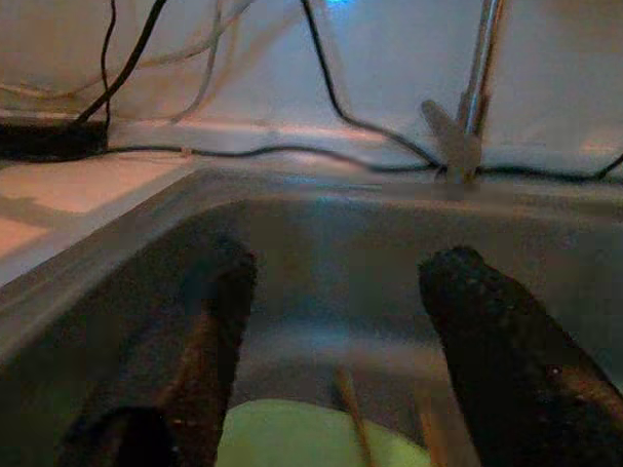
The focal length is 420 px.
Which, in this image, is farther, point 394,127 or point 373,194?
point 394,127

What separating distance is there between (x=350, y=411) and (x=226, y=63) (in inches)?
14.55

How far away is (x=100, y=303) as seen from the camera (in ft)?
0.75

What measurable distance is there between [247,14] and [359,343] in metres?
0.35

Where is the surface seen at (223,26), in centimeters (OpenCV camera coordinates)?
(-9.2, -21.6, 42.3)

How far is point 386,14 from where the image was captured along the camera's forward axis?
400 millimetres

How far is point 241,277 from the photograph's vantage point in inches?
3.53

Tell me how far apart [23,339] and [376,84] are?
37.4 centimetres

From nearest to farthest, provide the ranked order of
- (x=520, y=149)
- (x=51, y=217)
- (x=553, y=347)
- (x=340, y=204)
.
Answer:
(x=553, y=347) → (x=51, y=217) → (x=340, y=204) → (x=520, y=149)

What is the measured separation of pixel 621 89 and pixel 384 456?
16.14 inches

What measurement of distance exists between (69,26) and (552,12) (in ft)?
1.63

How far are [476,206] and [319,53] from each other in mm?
195

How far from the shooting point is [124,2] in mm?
428

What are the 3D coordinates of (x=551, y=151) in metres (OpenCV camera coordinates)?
(0.254, -0.087, 0.428)

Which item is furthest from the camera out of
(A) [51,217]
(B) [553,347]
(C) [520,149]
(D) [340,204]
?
(C) [520,149]

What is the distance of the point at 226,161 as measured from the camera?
45.0 centimetres

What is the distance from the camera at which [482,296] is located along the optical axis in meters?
0.08

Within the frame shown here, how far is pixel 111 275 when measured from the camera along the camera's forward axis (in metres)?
0.24

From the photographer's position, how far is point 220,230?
35.3 cm

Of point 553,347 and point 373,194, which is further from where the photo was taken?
point 373,194

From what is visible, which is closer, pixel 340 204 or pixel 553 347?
pixel 553 347

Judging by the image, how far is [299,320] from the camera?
1.351 feet

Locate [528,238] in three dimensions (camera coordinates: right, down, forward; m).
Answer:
(0.195, 0.004, 0.367)
